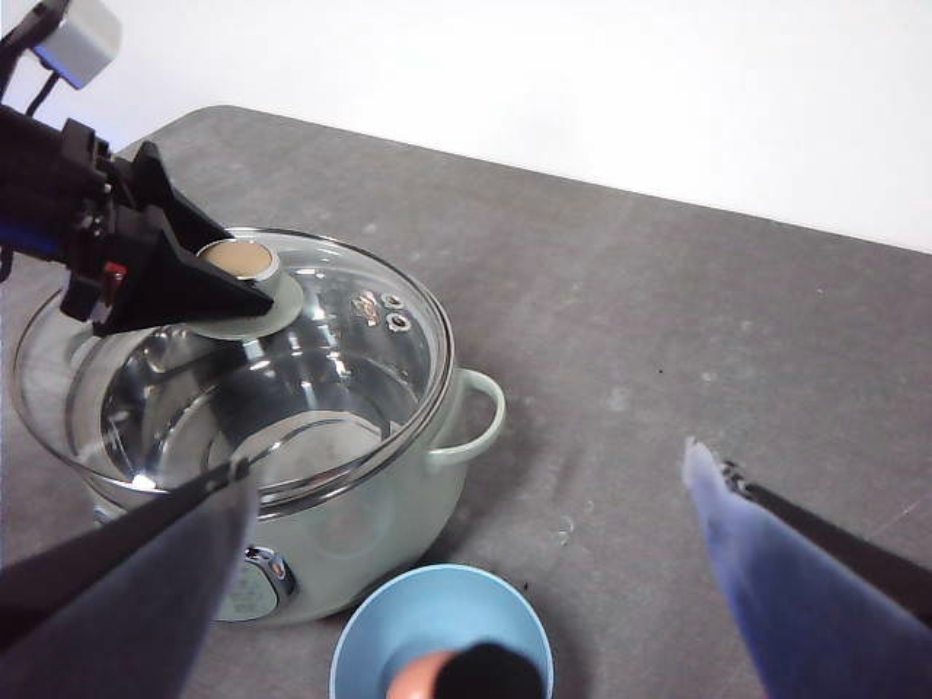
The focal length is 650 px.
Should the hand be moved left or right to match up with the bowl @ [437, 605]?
left

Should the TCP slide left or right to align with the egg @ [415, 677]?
left

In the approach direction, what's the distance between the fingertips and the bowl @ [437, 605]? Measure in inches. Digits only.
8.2

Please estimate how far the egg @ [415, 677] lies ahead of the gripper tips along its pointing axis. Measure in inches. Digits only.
6.4

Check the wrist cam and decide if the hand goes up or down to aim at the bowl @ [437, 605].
down

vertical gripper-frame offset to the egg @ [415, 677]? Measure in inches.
9.2 down

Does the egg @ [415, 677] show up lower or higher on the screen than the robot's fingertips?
lower

